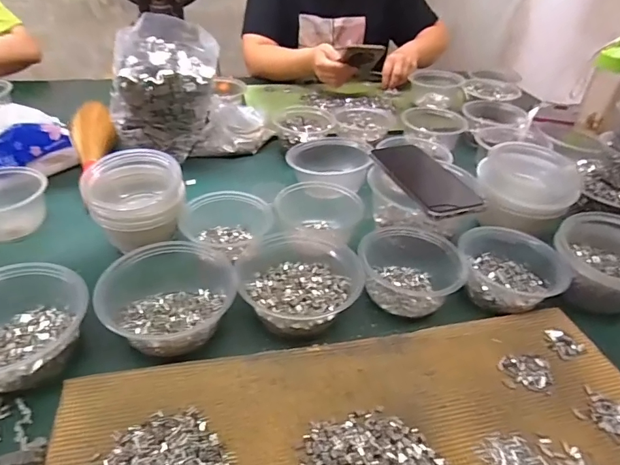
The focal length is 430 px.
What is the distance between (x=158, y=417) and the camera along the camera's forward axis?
0.358 m

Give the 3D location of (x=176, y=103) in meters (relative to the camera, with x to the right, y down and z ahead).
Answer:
(-0.214, -0.205, 0.664)

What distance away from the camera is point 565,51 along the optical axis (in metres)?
1.096

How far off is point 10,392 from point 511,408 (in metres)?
0.454

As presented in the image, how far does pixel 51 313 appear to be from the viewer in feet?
1.412

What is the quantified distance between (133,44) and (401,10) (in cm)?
78.2

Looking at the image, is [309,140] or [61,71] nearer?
[309,140]

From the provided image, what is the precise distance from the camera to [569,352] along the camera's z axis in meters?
0.457

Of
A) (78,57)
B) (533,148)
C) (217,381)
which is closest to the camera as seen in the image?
(217,381)

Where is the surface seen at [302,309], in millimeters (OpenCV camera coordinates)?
(-9, 81, 446)

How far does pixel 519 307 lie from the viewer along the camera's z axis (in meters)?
0.495

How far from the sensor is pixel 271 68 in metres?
1.035

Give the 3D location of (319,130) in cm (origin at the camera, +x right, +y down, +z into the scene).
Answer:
(1.6, -18.6, 77.8)

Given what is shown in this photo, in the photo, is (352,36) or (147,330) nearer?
(147,330)

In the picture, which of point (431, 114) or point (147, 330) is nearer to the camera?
point (147, 330)

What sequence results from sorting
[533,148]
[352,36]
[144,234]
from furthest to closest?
1. [352,36]
2. [533,148]
3. [144,234]

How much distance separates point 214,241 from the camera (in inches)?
21.51

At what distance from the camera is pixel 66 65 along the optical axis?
1.694 m

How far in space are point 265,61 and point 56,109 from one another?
569 mm

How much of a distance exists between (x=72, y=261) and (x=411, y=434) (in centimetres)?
43.9

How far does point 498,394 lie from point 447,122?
1.776 feet

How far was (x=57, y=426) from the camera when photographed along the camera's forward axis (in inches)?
13.59

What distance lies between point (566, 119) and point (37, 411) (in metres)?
0.894
